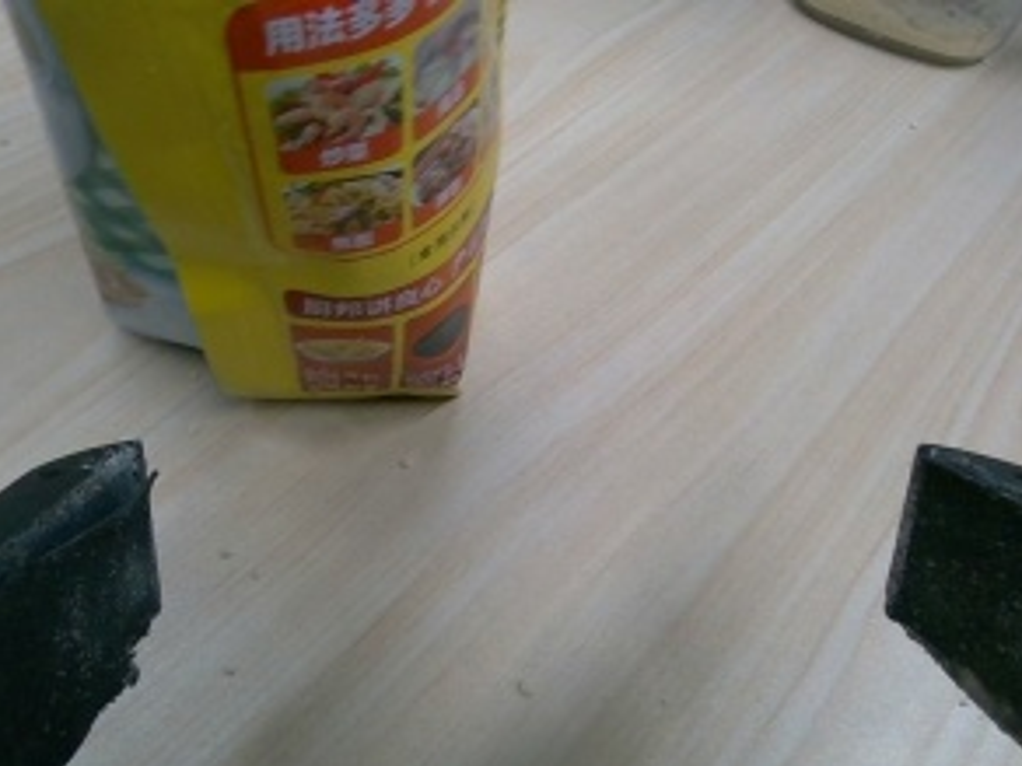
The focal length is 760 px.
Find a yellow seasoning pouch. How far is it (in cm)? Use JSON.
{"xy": [271, 127], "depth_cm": 8.2}
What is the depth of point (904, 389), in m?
0.172
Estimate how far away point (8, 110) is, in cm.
20.0
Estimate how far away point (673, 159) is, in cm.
21.0
